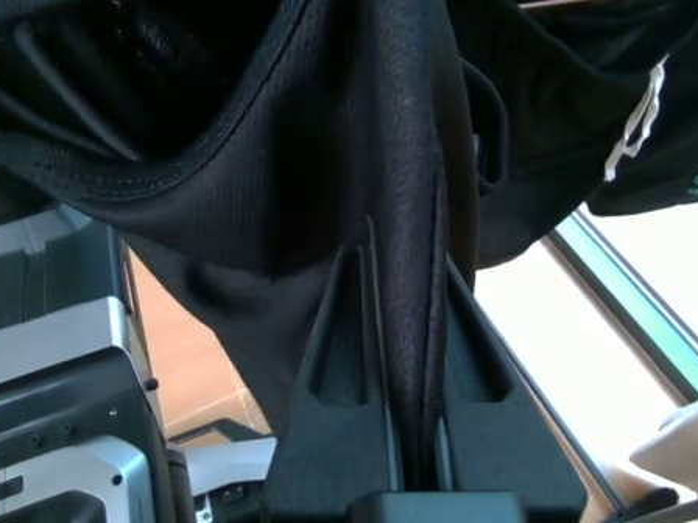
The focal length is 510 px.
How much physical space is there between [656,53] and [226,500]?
3.094 ft

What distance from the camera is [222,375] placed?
4.288ft

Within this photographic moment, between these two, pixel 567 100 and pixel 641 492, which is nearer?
pixel 567 100

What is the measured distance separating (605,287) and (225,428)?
100.5 cm

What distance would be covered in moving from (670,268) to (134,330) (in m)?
1.32

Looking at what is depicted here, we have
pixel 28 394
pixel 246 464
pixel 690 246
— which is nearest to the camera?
pixel 28 394

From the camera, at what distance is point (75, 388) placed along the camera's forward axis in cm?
40.5

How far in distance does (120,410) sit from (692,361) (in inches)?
49.64

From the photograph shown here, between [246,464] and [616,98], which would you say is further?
[246,464]

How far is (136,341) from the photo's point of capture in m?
0.43

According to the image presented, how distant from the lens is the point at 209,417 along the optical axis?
1249 mm

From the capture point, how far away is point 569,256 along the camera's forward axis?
1397 millimetres

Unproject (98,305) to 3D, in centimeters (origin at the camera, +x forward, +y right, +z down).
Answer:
(42.4, -21.2, 3.8)

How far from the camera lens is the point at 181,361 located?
1342 mm

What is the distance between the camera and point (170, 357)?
1.35 metres

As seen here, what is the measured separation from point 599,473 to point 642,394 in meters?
0.23

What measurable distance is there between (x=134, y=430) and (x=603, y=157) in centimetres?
52.2

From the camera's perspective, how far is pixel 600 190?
59.7 cm

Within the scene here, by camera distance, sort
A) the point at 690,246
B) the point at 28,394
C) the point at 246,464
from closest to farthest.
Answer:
the point at 28,394 < the point at 246,464 < the point at 690,246

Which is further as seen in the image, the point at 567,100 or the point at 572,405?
the point at 572,405

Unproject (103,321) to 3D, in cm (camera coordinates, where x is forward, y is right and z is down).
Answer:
(41.6, -20.4, 5.0)

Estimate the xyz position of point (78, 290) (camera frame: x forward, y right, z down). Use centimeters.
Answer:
(43.6, -23.5, 2.5)

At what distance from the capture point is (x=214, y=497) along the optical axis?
93.0 cm
